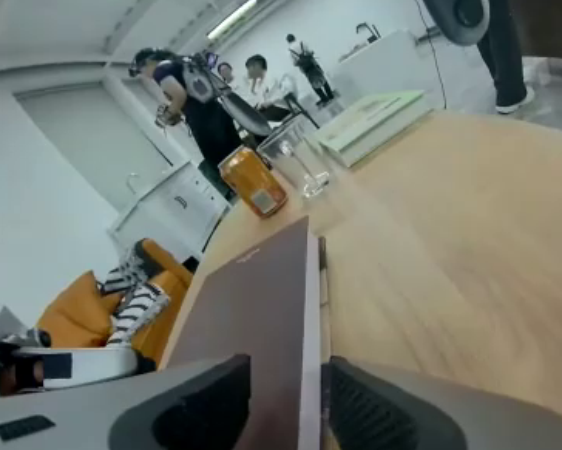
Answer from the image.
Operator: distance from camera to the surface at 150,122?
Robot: Close to 3.04 m.
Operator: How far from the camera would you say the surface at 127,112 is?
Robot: Estimated at 2.91 m.
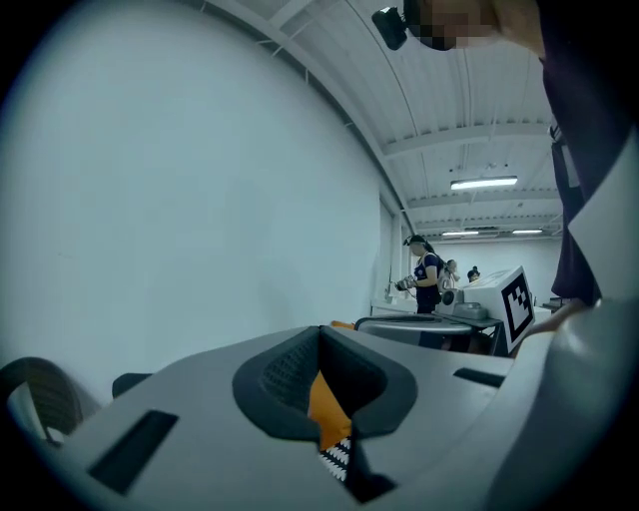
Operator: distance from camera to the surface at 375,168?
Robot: Close to 2.14 m.
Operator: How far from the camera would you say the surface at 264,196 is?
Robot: Estimated at 0.71 m.
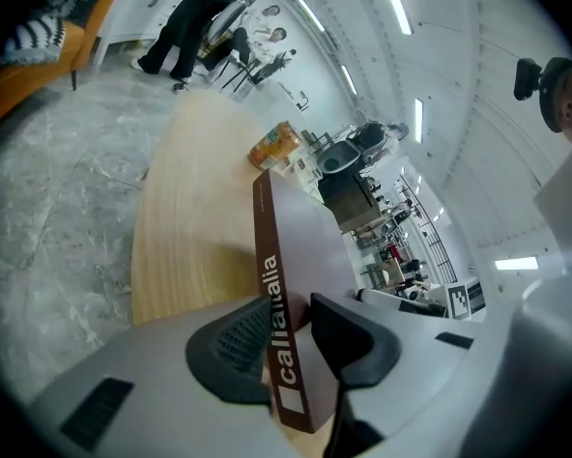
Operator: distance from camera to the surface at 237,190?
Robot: Close to 0.23 m.
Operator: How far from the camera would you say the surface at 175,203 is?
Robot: Estimated at 0.14 m.
